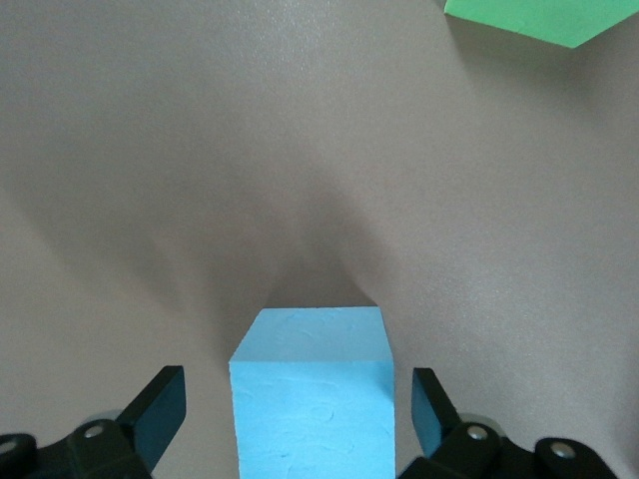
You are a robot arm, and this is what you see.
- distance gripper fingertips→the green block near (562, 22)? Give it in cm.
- 18 centimetres.
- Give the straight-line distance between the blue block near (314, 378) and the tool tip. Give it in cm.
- 3 centimetres.
